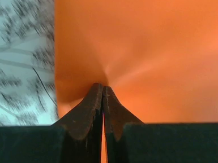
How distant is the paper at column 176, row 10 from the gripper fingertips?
0.079 meters

